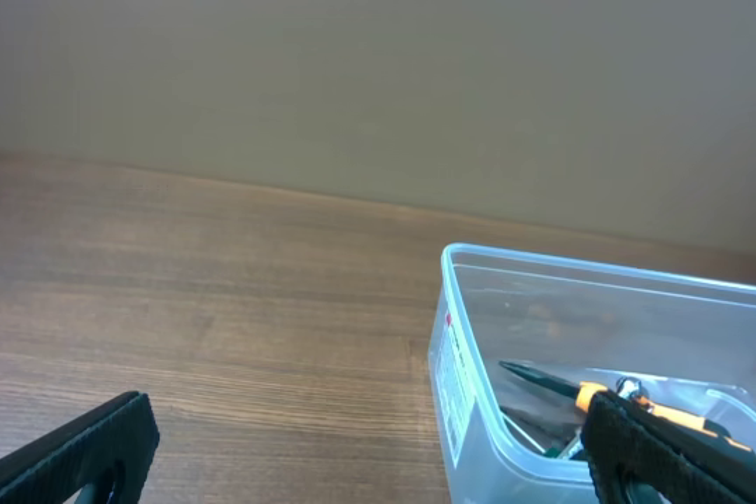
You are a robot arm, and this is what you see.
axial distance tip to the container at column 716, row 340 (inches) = 9
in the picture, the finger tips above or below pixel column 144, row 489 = above
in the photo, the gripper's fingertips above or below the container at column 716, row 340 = below
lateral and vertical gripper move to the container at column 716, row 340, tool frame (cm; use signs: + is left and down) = (-28, 16)
